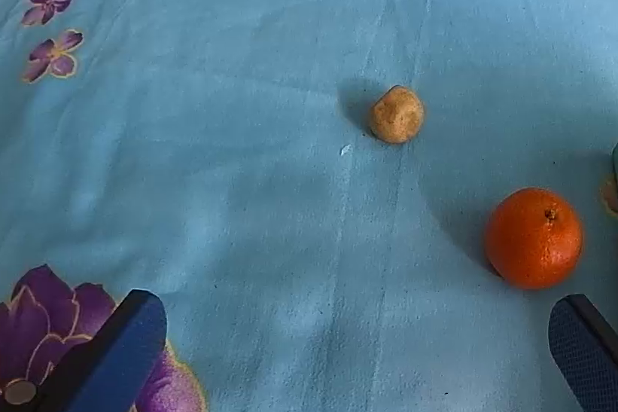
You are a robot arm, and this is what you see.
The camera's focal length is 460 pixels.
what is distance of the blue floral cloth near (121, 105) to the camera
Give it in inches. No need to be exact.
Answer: 8 in
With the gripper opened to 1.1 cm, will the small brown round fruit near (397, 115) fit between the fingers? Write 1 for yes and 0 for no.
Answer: 0
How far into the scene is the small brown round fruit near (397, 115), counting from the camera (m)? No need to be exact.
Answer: 0.20 m
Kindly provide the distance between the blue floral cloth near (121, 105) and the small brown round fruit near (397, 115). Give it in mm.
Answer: 138 mm
